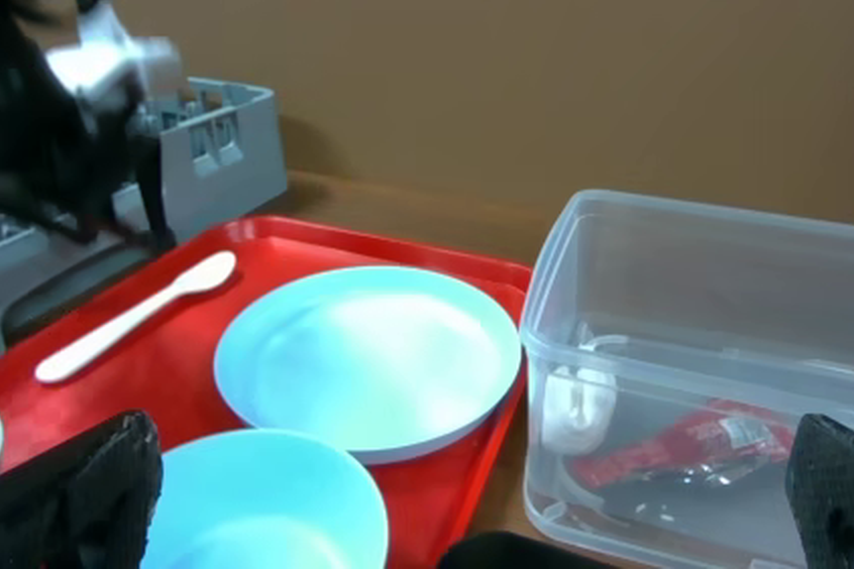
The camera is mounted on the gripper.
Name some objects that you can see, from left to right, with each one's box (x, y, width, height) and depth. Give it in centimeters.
white plastic object: [34, 250, 202, 133]; 49.1 cm
light blue bowl: [141, 430, 249, 139]; 29.1 cm
white plastic object: [214, 266, 307, 198]; 41.0 cm
white plastic object: [539, 335, 87, 121]; 30.4 cm
red plastic package: [569, 400, 224, 90]; 28.6 cm

